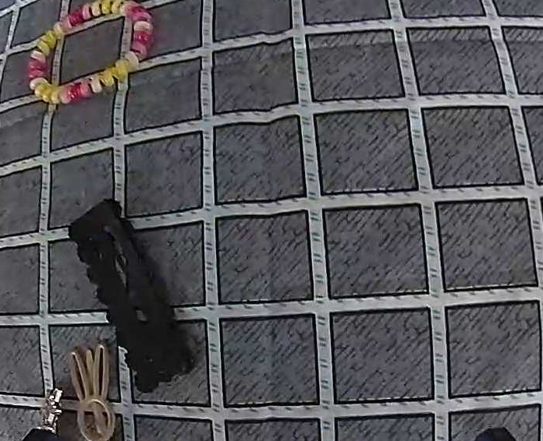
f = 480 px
How much farther away does the surface at [168, 105] sit than the surface at [528, 301]? Answer: 48mm
Estimate the camera's range to the surface at [144, 439]. Answer: 179mm
Need depth of the black barrette near [132, 297] from the camera. Answer: 188mm
Is distance camera to the surface at [514, 247] smaller than 80mm? Write 1 for yes and 0 for no. Answer: 0
Could you estimate how far the surface at [41, 296] is from the camera? Answer: 203mm
What is the true 3D distance from the surface at [168, 105] to the black barrette near [132, 297]? Answer: 85mm
